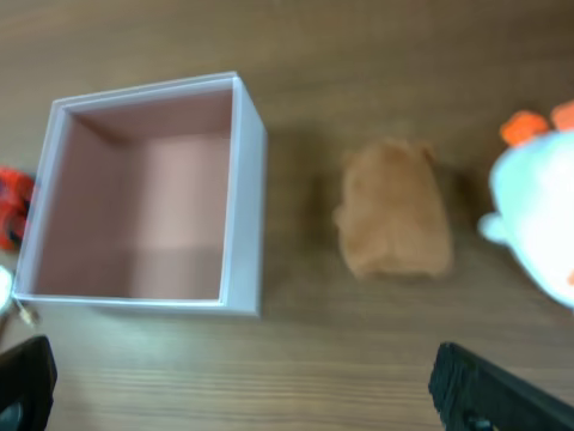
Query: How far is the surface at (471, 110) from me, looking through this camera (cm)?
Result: 37.0
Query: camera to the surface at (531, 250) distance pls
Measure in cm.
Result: 28.8
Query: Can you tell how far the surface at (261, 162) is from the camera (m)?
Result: 0.384
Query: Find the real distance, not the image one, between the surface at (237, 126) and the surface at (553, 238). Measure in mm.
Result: 239
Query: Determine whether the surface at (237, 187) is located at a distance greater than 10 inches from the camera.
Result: yes
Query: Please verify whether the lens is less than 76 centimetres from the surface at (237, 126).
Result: yes
